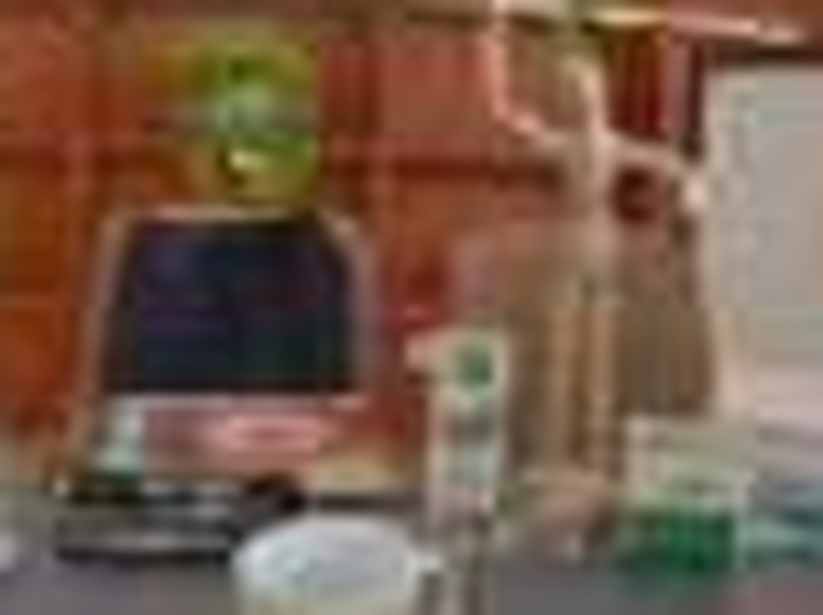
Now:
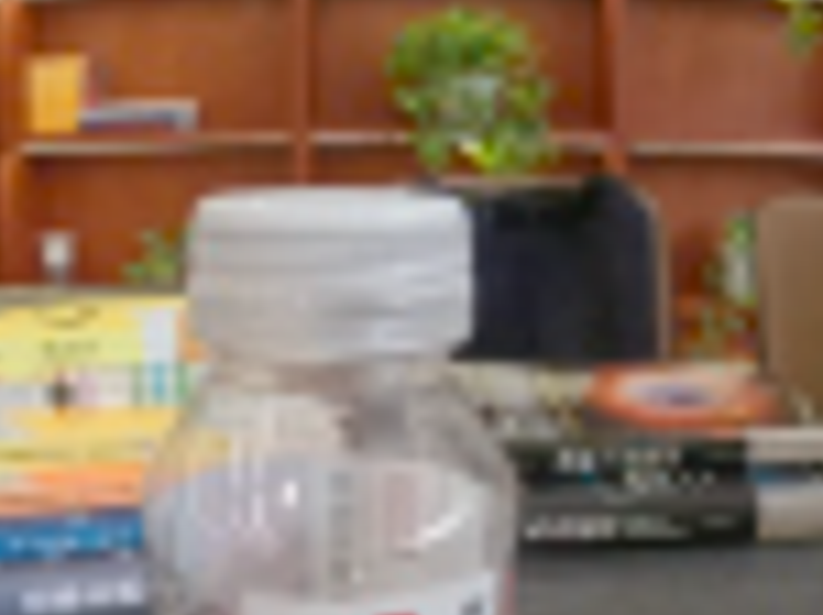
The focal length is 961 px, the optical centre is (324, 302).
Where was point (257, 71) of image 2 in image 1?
[43, 82]
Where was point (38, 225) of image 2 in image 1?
out of view
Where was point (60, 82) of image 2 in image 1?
out of view
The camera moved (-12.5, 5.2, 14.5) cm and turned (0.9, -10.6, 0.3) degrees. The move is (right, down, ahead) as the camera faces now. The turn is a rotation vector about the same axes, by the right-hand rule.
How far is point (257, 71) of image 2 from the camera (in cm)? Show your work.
Same point in image 1: (43, 82)
Lens distortion: too large to triangulate
Depth by eye ≈ 263.1 cm
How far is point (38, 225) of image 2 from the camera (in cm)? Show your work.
Same point in image 1: out of view, so can't triangulate
Depth by eye ≈ 278.1 cm
